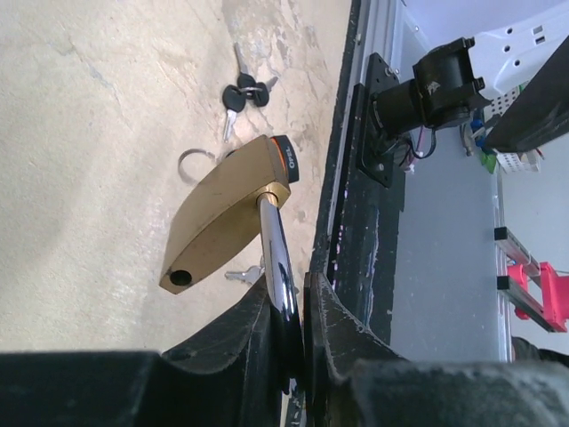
Query: What's the camera's distance to the spot at pixel 74,269? (in cm) Leave out the unit.
Result: 24.0
Query: From the spot at pixel 148,245, how far is the spot at pixel 74,269? (in cm) Leave out the unit.
Result: 4.9
Query: If you stretched a string from the spot at pixel 285,253 straight to the spot at pixel 457,274, how long would it be? (in cm) Leave out the unit.
Result: 59.2
Query: Depth reading at the spot at pixel 457,274? (in cm) Leave out the unit.
Result: 62.5
Query: Tell me how far it is between the spot at pixel 49,282 and the spot at pixel 150,307. (in cm) Leave out the unit.
Result: 6.3
Query: Does the spot at pixel 148,245 or the spot at pixel 285,253 sit farther from the camera?
Result: spot at pixel 148,245
Query: What is the distance between the camera and the spot at pixel 150,307? (in cm) Leave out the unit.
Result: 26.8
Query: What's the camera's distance to the spot at pixel 49,282? (in cm) Leave out the unit.
Result: 23.0
